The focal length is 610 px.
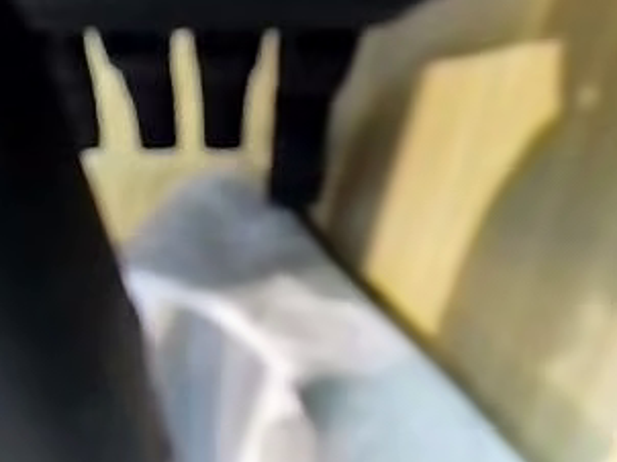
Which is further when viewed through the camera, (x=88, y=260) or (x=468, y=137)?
(x=468, y=137)

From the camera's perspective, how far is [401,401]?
11.0 centimetres

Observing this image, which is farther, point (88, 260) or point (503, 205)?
point (503, 205)

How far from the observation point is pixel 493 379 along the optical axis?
4.18 inches

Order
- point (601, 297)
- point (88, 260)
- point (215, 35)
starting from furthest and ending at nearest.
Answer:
point (215, 35) > point (601, 297) > point (88, 260)

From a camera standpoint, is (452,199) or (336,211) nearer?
(452,199)

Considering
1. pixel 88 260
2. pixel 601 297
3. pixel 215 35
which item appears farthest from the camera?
pixel 215 35

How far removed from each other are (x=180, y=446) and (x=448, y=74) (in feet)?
0.27

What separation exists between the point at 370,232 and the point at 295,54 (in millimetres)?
43

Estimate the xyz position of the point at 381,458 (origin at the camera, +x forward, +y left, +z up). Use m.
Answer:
(0.107, -0.011, -0.036)

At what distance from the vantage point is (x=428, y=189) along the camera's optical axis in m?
0.12

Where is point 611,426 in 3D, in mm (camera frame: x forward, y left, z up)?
(89, -38, -24)

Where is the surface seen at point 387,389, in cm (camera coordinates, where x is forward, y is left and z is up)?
(11.2, -1.3, -2.6)

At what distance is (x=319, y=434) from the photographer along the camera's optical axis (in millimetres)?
110

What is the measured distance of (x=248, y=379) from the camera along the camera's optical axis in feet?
0.38

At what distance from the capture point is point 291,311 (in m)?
0.12

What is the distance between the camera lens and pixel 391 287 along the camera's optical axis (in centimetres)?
12.9

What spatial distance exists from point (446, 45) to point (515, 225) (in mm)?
38

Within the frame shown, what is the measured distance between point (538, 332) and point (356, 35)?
56 millimetres

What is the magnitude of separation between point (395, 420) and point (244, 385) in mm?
27

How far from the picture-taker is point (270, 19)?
73 mm

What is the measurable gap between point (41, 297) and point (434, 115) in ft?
0.29

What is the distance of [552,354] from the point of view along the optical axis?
9.7 cm
